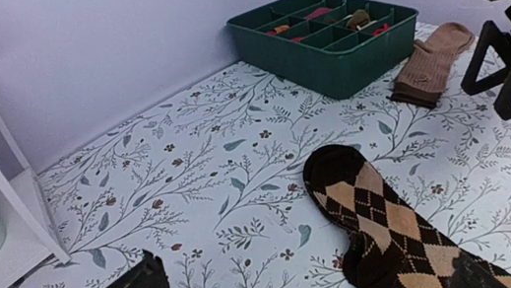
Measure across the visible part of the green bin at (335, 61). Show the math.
Real size ≈ 32.5 cm
Edge pixels: (230, 29), (404, 58)
Apparent size = √((404 - 230)² + (58 - 29)²) = 176 px
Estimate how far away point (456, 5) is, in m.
0.712
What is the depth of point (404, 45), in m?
0.561
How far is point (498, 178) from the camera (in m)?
0.335
